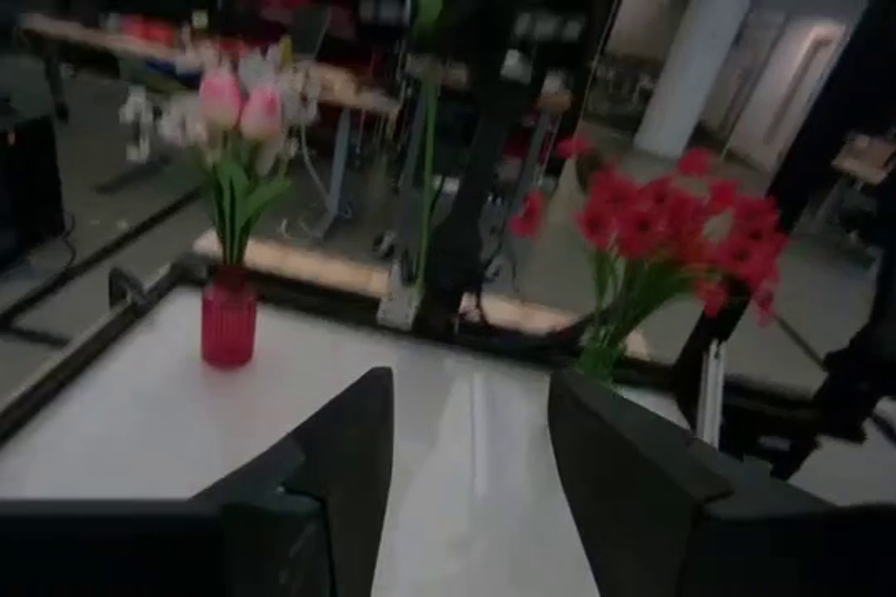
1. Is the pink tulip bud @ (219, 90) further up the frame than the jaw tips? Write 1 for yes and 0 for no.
1.
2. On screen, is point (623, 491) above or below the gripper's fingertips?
Below.
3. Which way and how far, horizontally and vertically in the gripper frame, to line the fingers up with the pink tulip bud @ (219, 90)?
Left: 18.0 cm, up: 7.0 cm.
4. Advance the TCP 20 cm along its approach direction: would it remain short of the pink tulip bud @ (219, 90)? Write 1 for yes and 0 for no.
1
